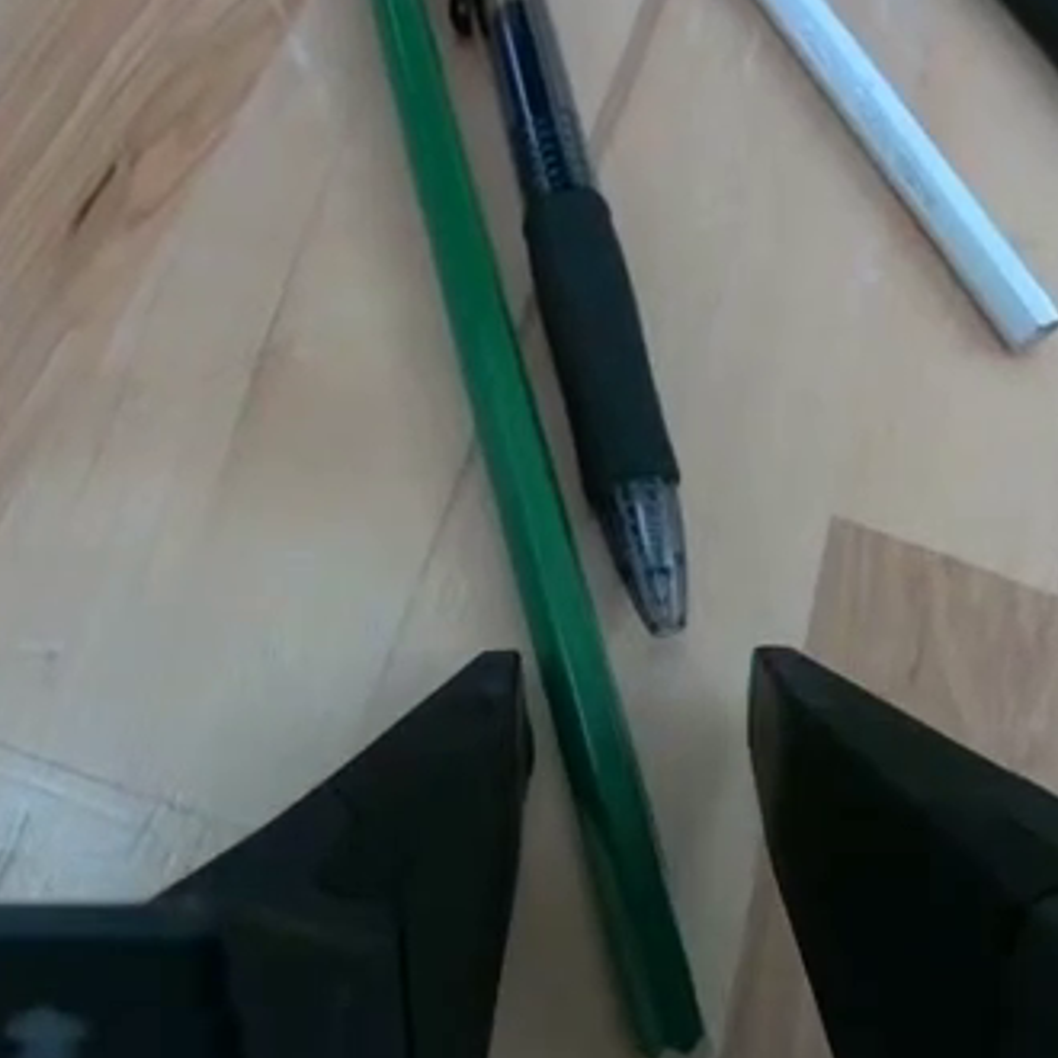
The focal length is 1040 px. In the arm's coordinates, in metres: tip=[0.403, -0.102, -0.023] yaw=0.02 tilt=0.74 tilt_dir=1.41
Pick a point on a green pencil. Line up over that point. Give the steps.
Green pencil: at (572, 662)
Spot straight below the gripper: (625, 699)
Gap right in the image: about -0.009 m
Gap up in the image: about 0.000 m
Image right, in the arm's axes = (cos(yaw), sin(yaw)) = (cos(0.02), sin(0.02)) = (1.000, 0.020)
Image up, in the arm's axes = (-sin(yaw), cos(yaw)) = (-0.020, 1.000)
Move = gap right * image right + gap up * image up = -0.009 * (1.000, 0.020) + 0.000 * (-0.020, 1.000) = (-0.009, 0.000) m
New position = tip + move = (0.403, -0.102) + (-0.009, 0.000) = (0.394, -0.102) m
Distance to move = sqrt((-0.009)^2 + 0.000^2) = 0.009 m
Already lined up (within 0.02 m)? 0.009 < 0.02, so yes
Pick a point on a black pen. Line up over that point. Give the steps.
Black pen: at (642, 543)
Spot straight below the gripper: (625, 699)
Gap right in the image: about -0.002 m
Gap up in the image: about 0.011 m
Image right, in the arm's axes = (cos(yaw), sin(yaw)) = (cos(0.02), sin(0.02)) = (1.000, 0.020)
Image up, in the arm's axes = (-sin(yaw), cos(yaw)) = (-0.020, 1.000)
Move = gap right * image right + gap up * image up = -0.002 * (1.000, 0.020) + 0.011 * (-0.020, 1.000) = (-0.002, 0.011) m
New position = tip + move = (0.403, -0.102) + (-0.002, 0.011) = (0.401, -0.091) m
Distance to move = sqrt((-0.002)^2 + 0.011^2) = 0.011 m
Already lined up (within 0.02 m)? 0.011 < 0.02, so yes
